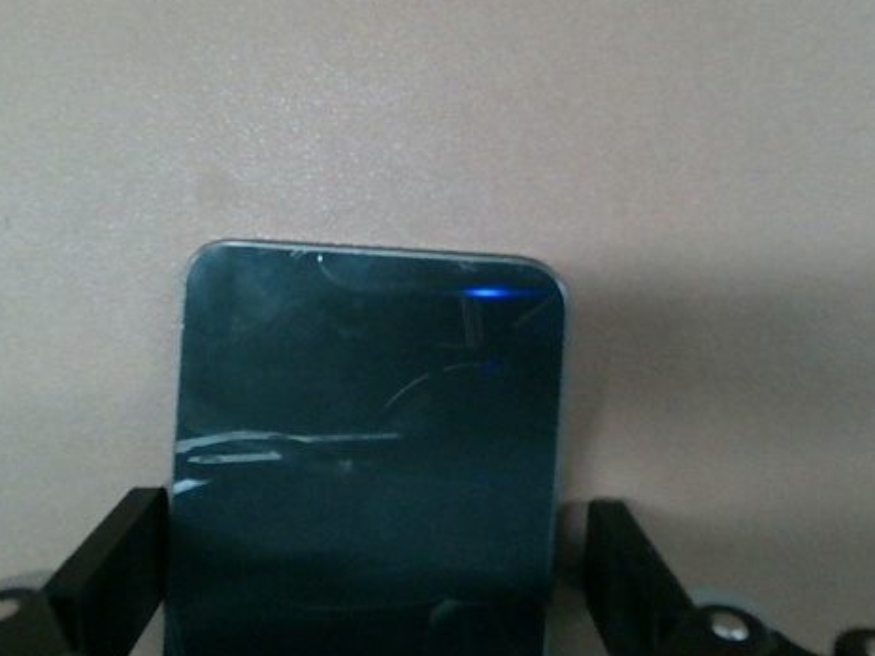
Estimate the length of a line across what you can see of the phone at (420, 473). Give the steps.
True span ≈ 7.3 cm
Endpoints: (173, 459), (555, 481)
Span in pixels = √((555 - 173)² + (481 - 459)²) = 383 px
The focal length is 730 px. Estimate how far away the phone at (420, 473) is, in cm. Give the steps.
Depth = focal length · true span / span in pixels = 730 · 7.3 / 383 = 13.9 cm
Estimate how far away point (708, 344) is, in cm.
14.5
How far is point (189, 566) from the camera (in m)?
0.14
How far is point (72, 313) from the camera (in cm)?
16.0
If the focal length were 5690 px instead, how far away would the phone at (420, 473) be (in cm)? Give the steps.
Depth = focal length · true span / span in pixels = 5690 · 7.3 / 383 = 108.5 cm
